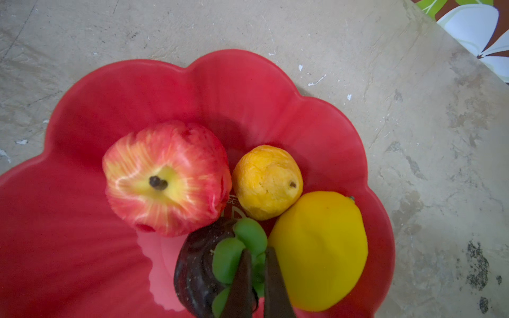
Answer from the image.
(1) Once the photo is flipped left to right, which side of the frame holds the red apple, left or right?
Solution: Right
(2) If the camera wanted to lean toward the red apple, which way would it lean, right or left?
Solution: Left
